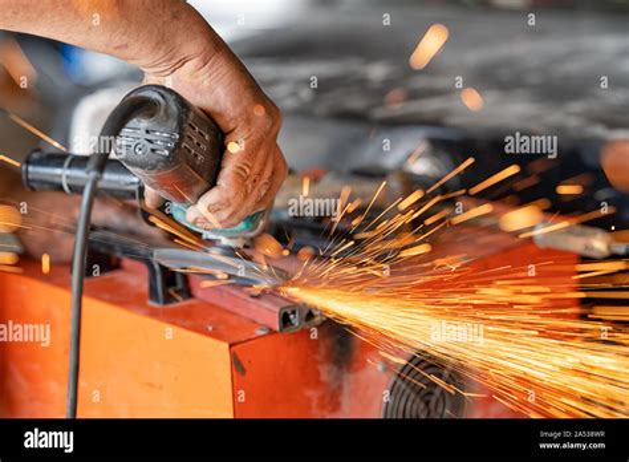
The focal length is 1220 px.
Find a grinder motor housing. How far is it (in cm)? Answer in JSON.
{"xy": [170, 145], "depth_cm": 93.8}
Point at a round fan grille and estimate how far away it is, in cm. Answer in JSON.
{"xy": [423, 392], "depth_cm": 117.5}
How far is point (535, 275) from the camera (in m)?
1.254
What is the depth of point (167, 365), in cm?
108.8
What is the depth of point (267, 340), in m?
1.059
